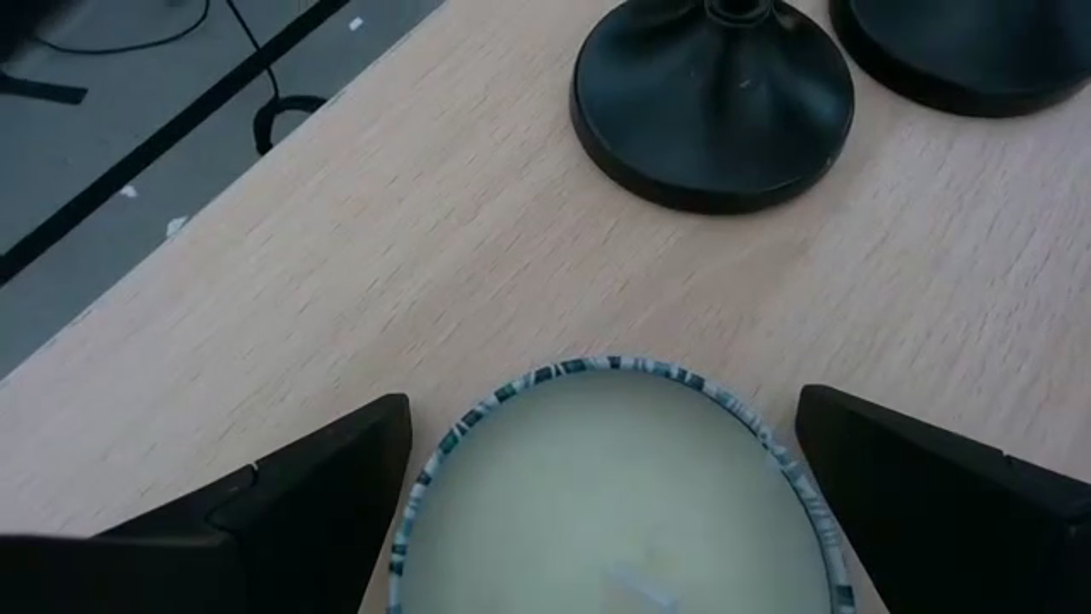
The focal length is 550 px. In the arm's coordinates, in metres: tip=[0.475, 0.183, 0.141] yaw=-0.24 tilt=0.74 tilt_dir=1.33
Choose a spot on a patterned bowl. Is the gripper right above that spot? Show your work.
Patterned bowl: at (617, 495)
Spot straight below the gripper: (601, 409)
Gap right in the picture ≈ -0.001 m
Gap up in the picture ≈ -0.019 m
Picture right, in the arm's axes = (cos(yaw), sin(yaw)) = (cos(-0.24), sin(-0.24)) = (0.971, -0.238)
Picture up, in the arm's axes = (-sin(yaw), cos(yaw)) = (0.238, 0.971)
Move = gap right × picture right + gap up × picture up = -0.001 × (0.971, -0.238) + (-0.019) × (0.238, 0.971) = (-0.005, -0.018) m
Goal = tip + move = (0.475, 0.183) + (-0.005, -0.018) = (0.470, 0.165) m
Length of the move = √((-0.005)² + (-0.018)²) = 0.019 m
Lined up (within 0.02 m)? 0.019 < 0.02, so yes
